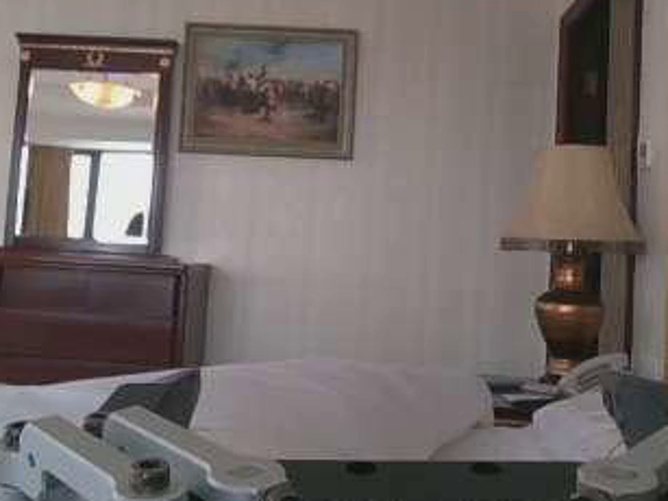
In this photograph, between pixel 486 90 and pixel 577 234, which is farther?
pixel 486 90

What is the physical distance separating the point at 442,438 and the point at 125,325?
2068 mm

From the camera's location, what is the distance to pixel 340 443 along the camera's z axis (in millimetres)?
1133

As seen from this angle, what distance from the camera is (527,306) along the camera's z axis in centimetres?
373.7

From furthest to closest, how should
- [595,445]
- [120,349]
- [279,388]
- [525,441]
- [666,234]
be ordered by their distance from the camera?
[120,349], [666,234], [525,441], [595,445], [279,388]

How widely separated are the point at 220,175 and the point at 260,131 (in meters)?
0.260

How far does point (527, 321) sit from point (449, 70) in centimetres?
115.9

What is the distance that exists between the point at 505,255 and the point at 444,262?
26.9cm

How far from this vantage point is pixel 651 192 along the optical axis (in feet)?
8.011

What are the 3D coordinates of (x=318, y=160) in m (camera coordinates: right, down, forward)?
(-0.065, -0.404, 3.783)

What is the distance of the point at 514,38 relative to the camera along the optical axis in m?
3.749

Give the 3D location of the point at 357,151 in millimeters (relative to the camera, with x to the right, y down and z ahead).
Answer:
(108, -443, 3777)

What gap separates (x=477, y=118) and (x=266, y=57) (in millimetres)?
981

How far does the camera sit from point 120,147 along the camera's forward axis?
378.4 cm

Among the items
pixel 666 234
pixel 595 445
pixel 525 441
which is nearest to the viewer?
pixel 595 445

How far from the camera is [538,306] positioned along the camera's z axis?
2535mm

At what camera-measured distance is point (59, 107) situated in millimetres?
3786

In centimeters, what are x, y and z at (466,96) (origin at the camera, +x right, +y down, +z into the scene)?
(59.3, -68.7, 375.7)

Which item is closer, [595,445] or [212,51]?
[595,445]

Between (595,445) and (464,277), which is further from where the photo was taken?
(464,277)

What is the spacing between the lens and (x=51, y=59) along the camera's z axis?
3.782 metres

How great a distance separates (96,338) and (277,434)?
2460 mm

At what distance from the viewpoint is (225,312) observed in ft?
12.443
